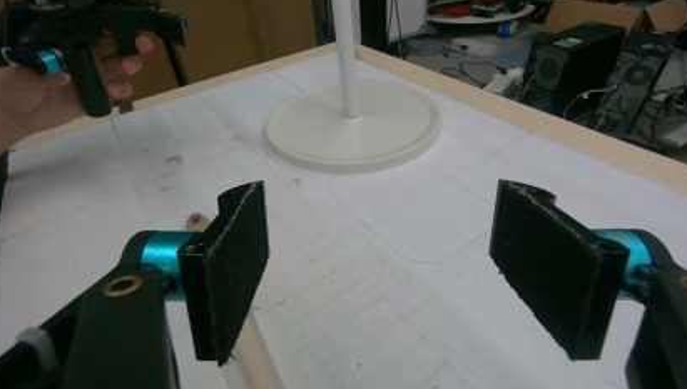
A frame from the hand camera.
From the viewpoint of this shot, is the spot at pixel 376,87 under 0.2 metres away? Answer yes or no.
No
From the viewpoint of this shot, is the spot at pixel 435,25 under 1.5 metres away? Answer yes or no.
No
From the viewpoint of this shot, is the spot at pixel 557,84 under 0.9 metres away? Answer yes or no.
No
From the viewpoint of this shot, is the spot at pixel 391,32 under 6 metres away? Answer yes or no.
Yes
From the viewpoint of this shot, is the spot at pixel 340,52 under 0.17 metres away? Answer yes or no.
No
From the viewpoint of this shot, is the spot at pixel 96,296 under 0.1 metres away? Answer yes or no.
Yes
